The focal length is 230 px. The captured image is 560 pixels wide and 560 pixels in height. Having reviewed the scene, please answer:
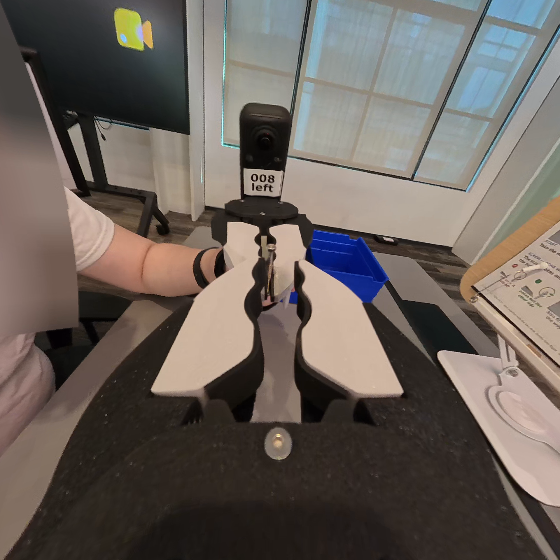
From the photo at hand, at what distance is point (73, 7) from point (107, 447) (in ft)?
6.363

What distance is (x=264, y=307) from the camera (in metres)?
0.291

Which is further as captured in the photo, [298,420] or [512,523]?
[298,420]

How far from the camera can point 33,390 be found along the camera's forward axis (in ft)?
1.130

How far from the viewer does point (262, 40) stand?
7.211 feet

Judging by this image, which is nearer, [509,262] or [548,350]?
[548,350]

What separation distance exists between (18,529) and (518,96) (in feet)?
13.350

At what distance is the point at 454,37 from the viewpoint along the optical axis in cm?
219.8

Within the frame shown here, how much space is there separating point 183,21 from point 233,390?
5.830 feet

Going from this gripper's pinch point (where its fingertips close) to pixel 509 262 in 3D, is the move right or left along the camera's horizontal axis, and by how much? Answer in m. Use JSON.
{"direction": "right", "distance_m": 0.361}

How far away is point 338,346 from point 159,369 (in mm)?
54

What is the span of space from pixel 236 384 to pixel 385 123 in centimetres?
324.1

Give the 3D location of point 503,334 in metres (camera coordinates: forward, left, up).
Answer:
(0.319, -0.303, -0.074)

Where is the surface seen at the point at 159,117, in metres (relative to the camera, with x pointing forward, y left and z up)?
(1.373, 0.701, 0.949)

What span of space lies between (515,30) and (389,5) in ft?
3.999

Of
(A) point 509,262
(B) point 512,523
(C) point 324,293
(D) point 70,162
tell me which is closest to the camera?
(B) point 512,523

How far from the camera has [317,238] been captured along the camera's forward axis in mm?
640

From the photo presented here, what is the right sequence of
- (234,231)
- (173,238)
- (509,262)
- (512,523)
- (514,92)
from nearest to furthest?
(512,523)
(234,231)
(509,262)
(173,238)
(514,92)

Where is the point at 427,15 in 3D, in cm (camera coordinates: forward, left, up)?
(212.2, -133.2, 239.1)

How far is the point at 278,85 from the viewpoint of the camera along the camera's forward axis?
2374 mm

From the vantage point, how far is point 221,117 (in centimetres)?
245.8

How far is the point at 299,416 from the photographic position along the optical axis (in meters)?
0.320

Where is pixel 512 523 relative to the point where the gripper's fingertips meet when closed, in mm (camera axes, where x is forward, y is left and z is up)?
(-100, -42, -54)

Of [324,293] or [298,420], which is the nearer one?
[324,293]

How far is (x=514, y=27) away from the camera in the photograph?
216.2 cm

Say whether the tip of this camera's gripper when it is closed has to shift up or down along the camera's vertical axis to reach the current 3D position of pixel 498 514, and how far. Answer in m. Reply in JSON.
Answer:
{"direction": "down", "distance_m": 0.053}

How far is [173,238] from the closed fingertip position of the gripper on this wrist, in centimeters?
233.4
